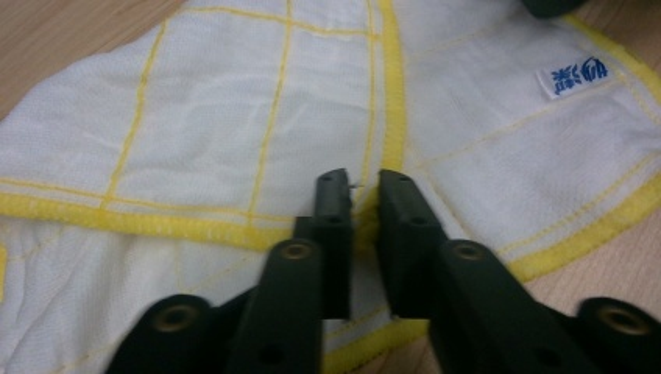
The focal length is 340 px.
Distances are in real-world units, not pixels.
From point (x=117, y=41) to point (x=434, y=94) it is 0.165 meters.
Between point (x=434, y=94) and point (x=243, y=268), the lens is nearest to point (x=243, y=268).
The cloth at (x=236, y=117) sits 0.122 meters from the camera.
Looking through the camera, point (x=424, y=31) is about 0.150 meters away.
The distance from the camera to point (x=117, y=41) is 0.178 meters.
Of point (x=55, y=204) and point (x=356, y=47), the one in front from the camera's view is point (x=55, y=204).
